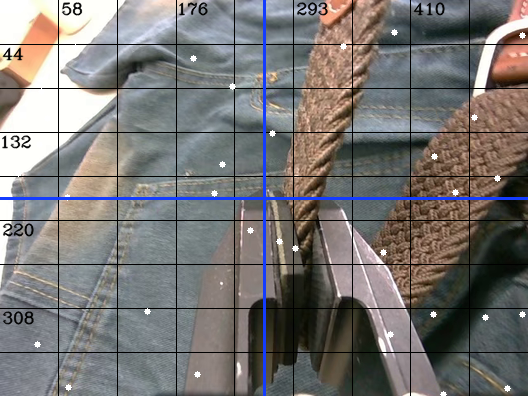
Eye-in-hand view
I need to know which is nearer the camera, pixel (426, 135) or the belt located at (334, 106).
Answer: The belt located at (334, 106).
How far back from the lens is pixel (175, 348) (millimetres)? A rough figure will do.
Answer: Roughly 163 millimetres.
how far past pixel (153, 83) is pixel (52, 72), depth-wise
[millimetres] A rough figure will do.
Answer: Roughly 208 millimetres.
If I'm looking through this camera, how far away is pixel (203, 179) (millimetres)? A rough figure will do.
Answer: Roughly 207 millimetres.
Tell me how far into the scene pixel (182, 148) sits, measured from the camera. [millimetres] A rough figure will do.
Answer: Roughly 232 millimetres.
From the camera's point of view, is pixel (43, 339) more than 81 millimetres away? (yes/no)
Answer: Yes.
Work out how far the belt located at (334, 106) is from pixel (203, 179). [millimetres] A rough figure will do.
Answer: Roughly 143 millimetres.
